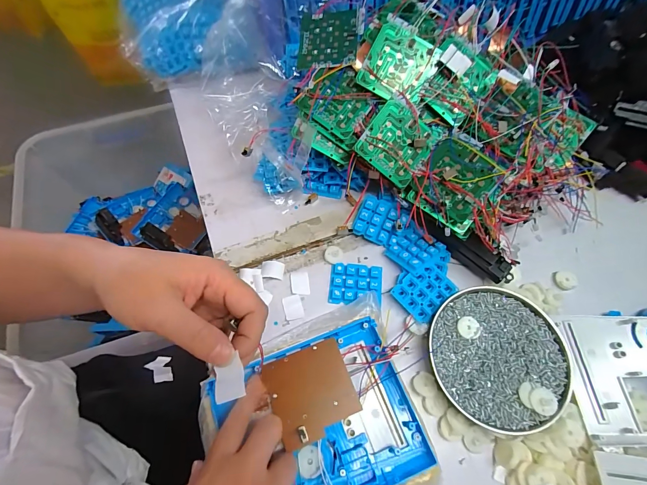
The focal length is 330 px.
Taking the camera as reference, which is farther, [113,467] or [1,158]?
[1,158]

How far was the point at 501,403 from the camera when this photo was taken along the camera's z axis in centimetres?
31.1

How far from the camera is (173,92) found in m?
0.507

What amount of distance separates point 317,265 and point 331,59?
23.4cm

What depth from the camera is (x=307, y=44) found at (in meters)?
0.379

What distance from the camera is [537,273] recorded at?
1.275 feet

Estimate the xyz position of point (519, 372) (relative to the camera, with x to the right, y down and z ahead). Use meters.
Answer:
(0.194, 0.129, 0.325)

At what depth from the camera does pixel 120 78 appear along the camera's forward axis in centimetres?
147.4

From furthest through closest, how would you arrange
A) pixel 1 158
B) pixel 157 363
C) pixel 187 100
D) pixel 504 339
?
1. pixel 1 158
2. pixel 187 100
3. pixel 157 363
4. pixel 504 339

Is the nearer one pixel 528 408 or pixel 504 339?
pixel 528 408

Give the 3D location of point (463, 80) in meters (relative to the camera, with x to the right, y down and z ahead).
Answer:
(0.149, -0.173, 0.350)

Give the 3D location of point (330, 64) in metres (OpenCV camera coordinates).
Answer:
(0.008, -0.197, 0.364)

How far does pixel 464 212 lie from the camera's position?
338 millimetres

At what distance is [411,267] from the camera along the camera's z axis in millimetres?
367

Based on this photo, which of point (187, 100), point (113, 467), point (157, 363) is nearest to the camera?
point (113, 467)

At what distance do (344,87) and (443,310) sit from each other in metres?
0.268

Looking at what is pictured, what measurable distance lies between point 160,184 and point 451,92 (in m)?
0.803

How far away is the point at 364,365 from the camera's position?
30.4 centimetres

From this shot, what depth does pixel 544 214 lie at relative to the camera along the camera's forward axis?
42.0cm

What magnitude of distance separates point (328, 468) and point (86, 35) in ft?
5.434

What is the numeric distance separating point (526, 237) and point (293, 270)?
0.287m

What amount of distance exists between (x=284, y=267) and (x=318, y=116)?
0.174 metres
